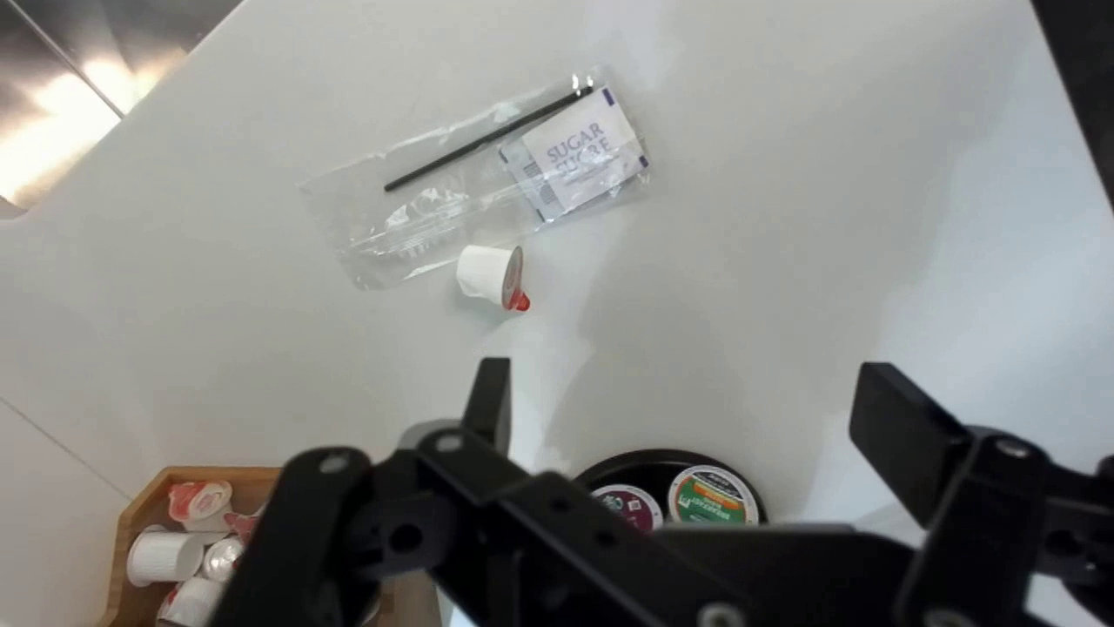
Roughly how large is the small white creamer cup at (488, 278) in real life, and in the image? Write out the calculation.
True size ≈ 3.5 cm
Edges: (455, 277), (521, 279)
Apparent size = √((521 − 455)² + (279 − 277)²) = 66 px
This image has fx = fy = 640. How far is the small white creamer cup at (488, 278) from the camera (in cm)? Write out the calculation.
Distance = focal length × true size ÷ apparent size = 640 × 3.5 ÷ 66 = 33.9 cm
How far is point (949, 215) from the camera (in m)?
0.331
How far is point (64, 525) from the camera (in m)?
0.396
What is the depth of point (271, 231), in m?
0.348
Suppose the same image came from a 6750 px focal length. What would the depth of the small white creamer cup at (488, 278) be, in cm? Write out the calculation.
Distance = focal length × true size ÷ apparent size = 6750 × 3.5 ÷ 66 = 358.0 cm
